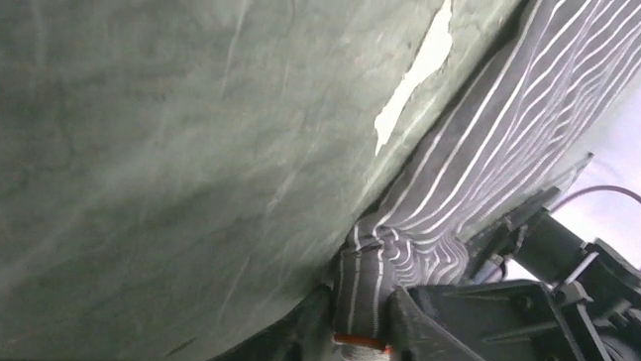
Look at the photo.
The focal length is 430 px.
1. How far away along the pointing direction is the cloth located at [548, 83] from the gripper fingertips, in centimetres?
5.2 centimetres
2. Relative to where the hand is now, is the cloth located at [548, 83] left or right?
right
